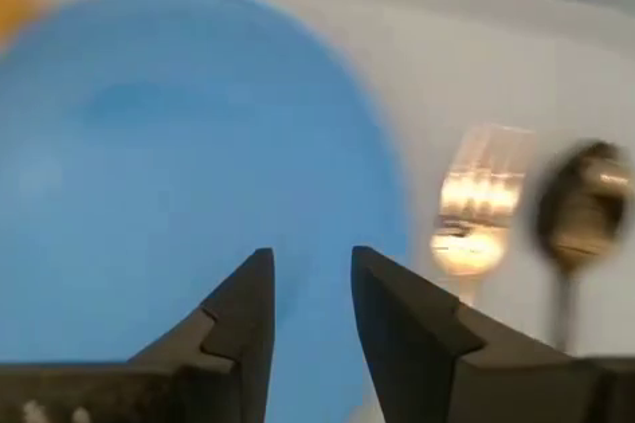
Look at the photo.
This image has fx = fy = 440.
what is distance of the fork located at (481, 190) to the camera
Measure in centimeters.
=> roughly 18.6 cm
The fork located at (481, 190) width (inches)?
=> roughly 1.2 in
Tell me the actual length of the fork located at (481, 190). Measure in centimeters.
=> roughly 7.0 cm
